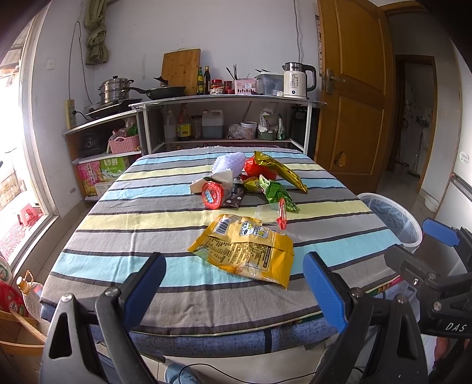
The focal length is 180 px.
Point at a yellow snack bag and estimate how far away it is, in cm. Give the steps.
Position in the image: (236, 244)
Edge pixels: (201, 234), (293, 260)
Span in the image = √((293 − 201)² + (260 − 234)²) = 96 px
Physical span ≈ 12.3 cm
Depth = focal length × physical span ÷ span in the image = 180 × 12.3 ÷ 96 = 23.1 cm
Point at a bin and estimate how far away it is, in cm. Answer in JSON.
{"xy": [380, 207], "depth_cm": 44.9}
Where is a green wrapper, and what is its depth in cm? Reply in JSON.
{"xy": [274, 191], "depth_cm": 29.2}
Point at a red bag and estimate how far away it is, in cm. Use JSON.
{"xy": [253, 169], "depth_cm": 33.2}
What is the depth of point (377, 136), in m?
1.098
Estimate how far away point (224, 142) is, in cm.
134.7
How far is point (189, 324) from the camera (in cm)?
13.9
